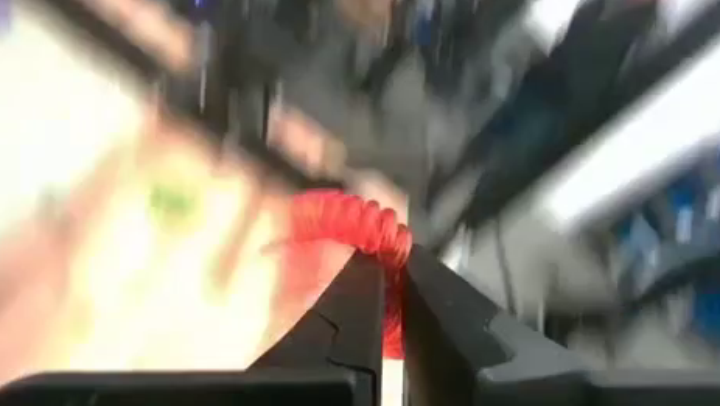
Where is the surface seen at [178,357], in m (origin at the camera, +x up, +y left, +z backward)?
(-0.129, 0.153, -0.423)

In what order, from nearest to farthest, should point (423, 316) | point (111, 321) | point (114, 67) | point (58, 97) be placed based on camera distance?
point (423, 316)
point (111, 321)
point (58, 97)
point (114, 67)

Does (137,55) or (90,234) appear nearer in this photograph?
(90,234)

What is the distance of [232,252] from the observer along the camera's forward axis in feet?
1.797

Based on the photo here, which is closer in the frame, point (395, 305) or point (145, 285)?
point (395, 305)

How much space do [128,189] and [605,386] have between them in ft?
1.744

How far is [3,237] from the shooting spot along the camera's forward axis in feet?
1.259

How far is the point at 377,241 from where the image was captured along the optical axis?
0.105 metres

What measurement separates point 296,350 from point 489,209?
0.638m

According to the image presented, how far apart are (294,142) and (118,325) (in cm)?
40.8

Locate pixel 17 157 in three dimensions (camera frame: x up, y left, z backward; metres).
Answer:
(0.040, 0.305, -0.436)

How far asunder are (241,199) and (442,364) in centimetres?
56.9

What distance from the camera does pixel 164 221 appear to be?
0.508 m

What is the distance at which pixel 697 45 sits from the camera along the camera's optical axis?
1.769 ft

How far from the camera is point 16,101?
18.62 inches

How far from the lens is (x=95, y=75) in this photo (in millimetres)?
580

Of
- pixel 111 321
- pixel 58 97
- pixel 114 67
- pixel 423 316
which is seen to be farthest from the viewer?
pixel 114 67

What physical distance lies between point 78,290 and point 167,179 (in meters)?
0.179

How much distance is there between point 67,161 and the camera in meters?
0.471

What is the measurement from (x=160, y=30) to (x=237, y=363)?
1.701ft

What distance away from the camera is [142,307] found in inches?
16.90

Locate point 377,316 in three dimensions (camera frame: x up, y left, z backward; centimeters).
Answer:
(-1.6, -0.2, -7.3)

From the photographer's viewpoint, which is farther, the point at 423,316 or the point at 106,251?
the point at 106,251
